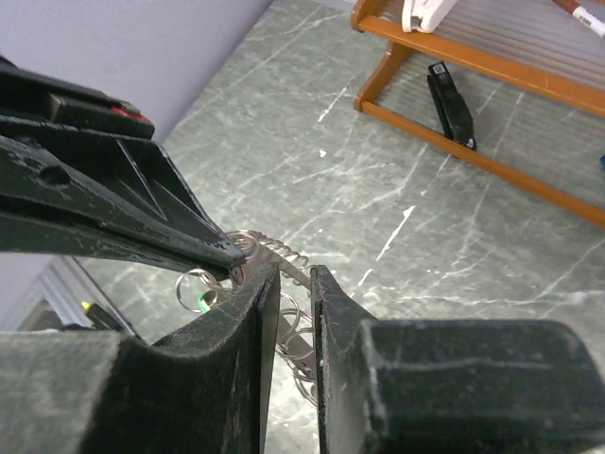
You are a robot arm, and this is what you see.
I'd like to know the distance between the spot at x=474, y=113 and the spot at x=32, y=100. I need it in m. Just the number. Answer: 0.566
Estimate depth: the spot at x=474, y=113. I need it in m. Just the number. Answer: 0.566
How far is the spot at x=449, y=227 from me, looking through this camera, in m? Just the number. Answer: 0.526
